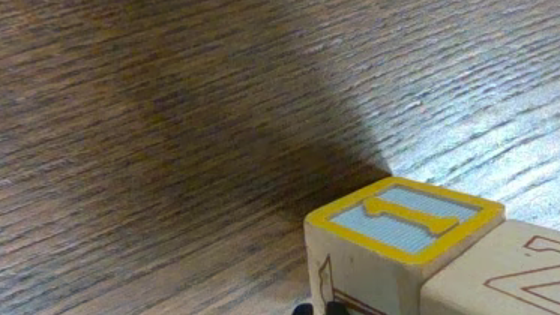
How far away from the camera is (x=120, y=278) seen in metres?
0.100

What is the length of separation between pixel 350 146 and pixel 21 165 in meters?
0.064

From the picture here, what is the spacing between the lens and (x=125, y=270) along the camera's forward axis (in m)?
0.100

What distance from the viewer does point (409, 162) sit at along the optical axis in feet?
0.377

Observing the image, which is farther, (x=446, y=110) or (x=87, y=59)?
(x=446, y=110)

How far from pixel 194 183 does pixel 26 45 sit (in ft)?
0.124

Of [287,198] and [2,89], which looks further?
[287,198]

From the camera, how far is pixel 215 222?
0.340 feet

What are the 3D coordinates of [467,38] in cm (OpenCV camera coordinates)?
(4.4, -2.8, 11.1)

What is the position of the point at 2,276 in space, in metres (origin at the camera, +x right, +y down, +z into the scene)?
(-0.050, 0.022, 0.094)

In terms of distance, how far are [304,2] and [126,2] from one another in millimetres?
33

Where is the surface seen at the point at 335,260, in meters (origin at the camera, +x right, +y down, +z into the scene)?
(0.011, 0.020, 0.093)

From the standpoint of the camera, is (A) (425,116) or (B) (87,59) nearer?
(B) (87,59)

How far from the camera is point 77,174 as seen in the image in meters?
0.093

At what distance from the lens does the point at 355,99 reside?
0.349 ft

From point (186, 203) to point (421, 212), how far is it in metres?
0.047

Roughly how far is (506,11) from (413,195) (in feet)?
0.171

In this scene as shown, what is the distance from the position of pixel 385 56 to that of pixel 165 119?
4.8 cm

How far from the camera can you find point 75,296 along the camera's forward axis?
99 millimetres

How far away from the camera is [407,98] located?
0.110 meters

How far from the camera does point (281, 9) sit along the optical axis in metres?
0.097
